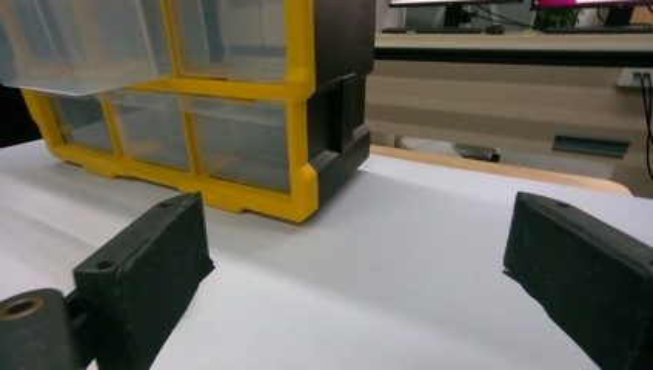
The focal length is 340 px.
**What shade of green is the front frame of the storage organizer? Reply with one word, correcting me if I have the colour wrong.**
Yellow

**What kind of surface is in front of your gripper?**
It is a smooth, plain white tabletop.

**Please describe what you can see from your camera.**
Two dark gripper fingers reach in from the left and right over a white table. Beyond them is a storage unit with a coloured frame and clear drawers, one of which is pulled out. In the background there is another desk with the lower parts of screens and some cables.

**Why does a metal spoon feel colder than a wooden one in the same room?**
Metal conducts heat away from your hand faster than wood does, so it feels colder even at the same temperature.

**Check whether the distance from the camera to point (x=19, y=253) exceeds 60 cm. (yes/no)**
no

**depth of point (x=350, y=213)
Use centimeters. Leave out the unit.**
31

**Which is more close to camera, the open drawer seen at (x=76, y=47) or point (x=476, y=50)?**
open drawer seen at (x=76, y=47)

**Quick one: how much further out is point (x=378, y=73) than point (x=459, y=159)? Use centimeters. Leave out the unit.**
95

